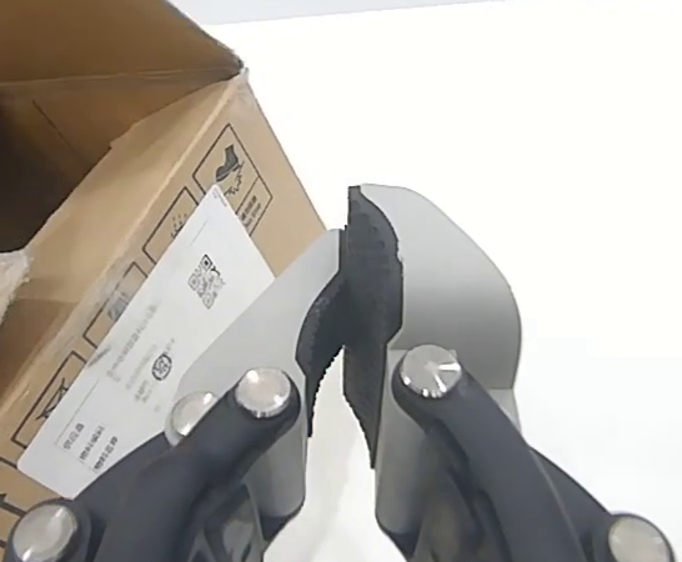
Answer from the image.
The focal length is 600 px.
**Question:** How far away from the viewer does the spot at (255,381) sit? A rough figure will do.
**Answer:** approximately 9 cm

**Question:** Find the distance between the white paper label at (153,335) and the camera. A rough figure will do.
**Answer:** approximately 24 cm

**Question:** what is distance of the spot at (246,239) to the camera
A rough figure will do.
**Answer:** approximately 28 cm

